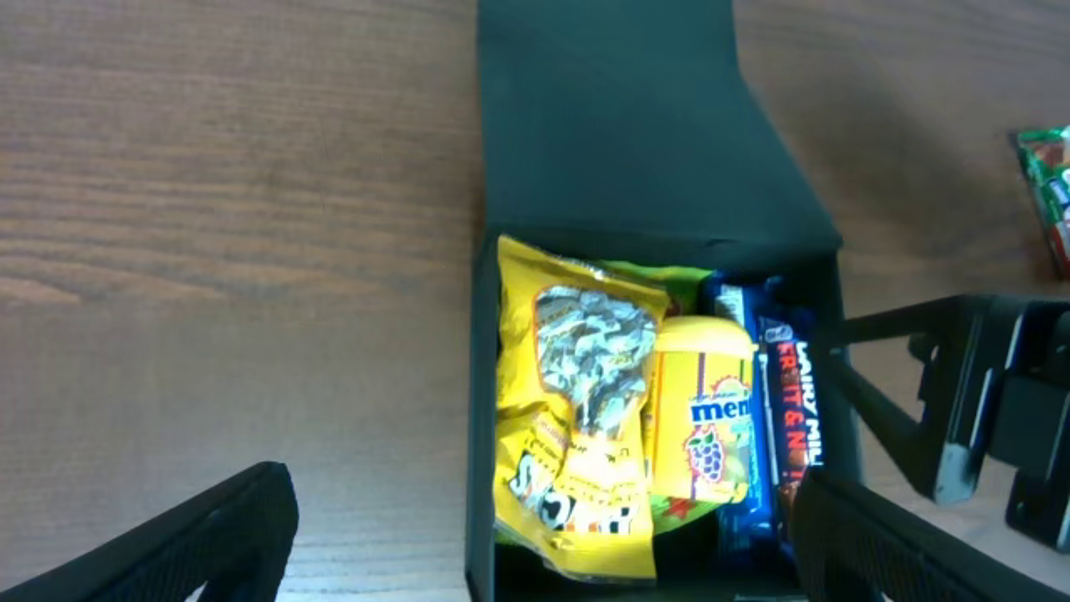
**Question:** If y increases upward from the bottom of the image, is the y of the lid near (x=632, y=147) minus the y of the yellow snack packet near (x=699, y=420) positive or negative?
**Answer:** positive

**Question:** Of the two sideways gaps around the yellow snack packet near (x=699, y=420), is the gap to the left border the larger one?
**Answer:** yes

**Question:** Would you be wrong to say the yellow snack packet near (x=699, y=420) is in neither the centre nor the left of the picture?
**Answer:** no

